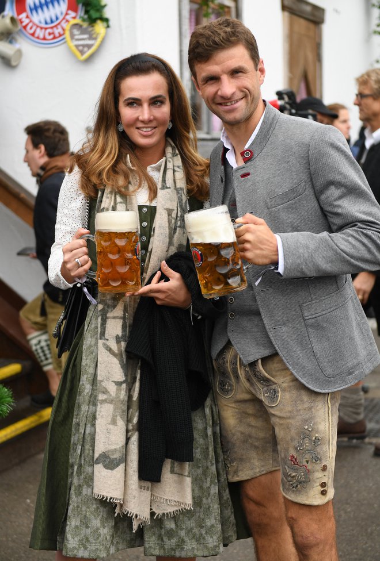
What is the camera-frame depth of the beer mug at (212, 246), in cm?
204.9
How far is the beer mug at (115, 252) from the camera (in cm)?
211.7
